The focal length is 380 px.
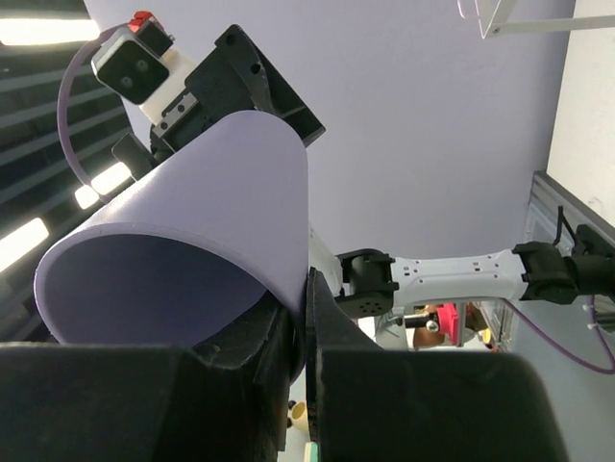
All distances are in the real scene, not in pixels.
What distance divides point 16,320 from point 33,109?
4.069ft

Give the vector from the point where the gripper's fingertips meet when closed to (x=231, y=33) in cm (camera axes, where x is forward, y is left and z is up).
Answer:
(12.2, 5.5, 16.0)

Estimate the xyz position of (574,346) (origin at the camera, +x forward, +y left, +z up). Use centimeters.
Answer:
(70.5, -49.0, -22.1)

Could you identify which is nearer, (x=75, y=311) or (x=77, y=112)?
(x=75, y=311)

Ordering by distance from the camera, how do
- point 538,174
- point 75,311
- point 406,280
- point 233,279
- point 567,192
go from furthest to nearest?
point 538,174
point 567,192
point 406,280
point 233,279
point 75,311

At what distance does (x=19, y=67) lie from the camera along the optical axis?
2.186m

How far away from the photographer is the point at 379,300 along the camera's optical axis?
0.561 meters

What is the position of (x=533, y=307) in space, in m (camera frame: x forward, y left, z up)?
(0.862, -0.504, -0.180)

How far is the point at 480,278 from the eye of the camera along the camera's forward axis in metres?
0.557

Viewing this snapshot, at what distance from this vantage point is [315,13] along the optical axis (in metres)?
0.689

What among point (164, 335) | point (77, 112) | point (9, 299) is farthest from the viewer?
point (77, 112)

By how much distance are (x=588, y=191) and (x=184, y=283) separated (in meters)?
0.700

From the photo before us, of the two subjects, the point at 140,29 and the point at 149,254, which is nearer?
the point at 149,254

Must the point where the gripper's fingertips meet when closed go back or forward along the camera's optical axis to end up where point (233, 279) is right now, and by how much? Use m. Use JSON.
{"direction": "forward", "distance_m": 0.030}

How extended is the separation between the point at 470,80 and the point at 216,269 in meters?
0.714

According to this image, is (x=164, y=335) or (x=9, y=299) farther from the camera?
(x=9, y=299)

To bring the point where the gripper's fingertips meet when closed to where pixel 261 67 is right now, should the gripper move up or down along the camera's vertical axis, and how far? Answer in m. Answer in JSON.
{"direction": "up", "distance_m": 0.130}

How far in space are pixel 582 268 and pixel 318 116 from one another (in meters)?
0.539

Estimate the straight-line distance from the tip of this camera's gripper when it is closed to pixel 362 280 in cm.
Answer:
43.8

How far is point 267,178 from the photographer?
0.143m

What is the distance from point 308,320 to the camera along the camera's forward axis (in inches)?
3.64

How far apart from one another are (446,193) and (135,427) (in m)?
0.883

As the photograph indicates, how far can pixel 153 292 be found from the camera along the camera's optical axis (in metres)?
0.158

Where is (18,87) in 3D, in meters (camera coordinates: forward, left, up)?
(2.165, 1.718, 0.822)

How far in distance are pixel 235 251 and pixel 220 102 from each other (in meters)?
0.225

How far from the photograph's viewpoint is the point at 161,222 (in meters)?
0.095

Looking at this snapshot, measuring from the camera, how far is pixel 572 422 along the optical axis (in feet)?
2.441
